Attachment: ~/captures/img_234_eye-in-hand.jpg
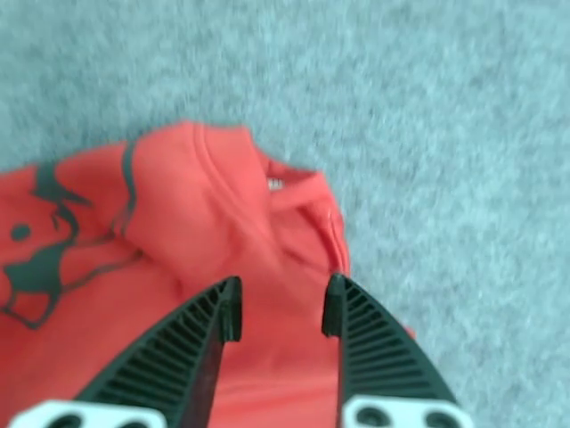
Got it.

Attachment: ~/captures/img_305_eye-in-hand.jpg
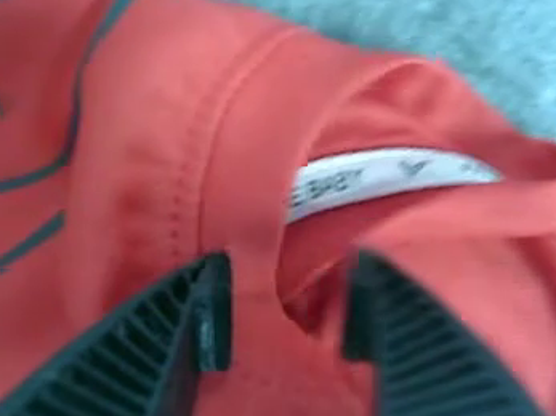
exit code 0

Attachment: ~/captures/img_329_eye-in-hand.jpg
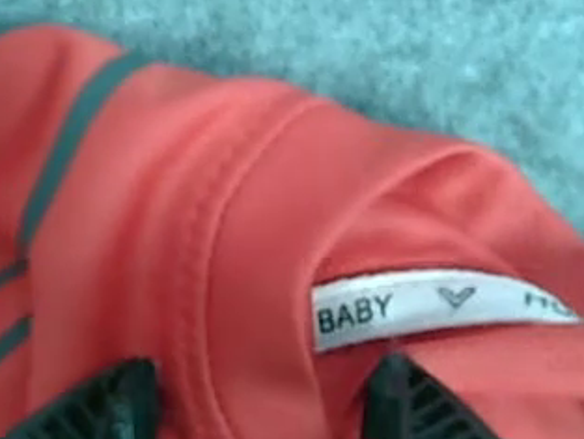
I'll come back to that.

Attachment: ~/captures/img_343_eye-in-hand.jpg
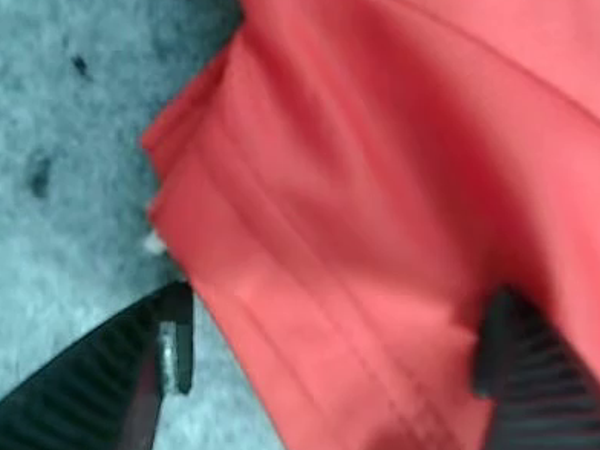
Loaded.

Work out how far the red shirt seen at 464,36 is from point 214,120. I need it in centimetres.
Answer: ~3.9 centimetres
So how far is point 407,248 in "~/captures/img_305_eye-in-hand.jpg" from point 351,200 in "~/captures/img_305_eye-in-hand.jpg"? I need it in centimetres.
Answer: ~1.3 centimetres
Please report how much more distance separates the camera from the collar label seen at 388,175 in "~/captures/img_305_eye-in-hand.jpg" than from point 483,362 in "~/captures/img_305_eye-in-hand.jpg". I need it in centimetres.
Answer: ~3.5 centimetres
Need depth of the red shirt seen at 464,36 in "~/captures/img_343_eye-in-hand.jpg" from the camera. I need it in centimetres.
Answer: ~10.0 centimetres
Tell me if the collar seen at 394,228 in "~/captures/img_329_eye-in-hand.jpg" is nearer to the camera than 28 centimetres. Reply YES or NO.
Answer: YES
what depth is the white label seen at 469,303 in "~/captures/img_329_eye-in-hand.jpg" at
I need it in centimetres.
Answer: ~12.5 centimetres
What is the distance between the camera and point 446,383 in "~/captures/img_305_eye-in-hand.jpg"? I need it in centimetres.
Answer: ~9.4 centimetres
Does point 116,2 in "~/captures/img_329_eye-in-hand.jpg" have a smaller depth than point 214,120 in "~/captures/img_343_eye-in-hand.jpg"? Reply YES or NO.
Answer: NO
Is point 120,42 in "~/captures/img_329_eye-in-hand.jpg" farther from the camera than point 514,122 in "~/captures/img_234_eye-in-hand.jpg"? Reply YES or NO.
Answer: NO
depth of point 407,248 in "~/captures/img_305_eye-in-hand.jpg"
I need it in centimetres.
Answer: ~13.1 centimetres
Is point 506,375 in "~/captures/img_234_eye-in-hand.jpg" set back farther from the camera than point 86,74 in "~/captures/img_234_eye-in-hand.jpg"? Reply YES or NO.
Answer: NO
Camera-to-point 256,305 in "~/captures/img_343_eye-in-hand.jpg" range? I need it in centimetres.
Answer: ~11.9 centimetres
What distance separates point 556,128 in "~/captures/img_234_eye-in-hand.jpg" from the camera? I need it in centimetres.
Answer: ~18.3 centimetres
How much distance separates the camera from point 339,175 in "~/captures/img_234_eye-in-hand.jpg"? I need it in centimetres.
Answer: ~18.7 centimetres
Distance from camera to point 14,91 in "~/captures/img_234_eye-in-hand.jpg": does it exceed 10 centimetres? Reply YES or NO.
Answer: YES
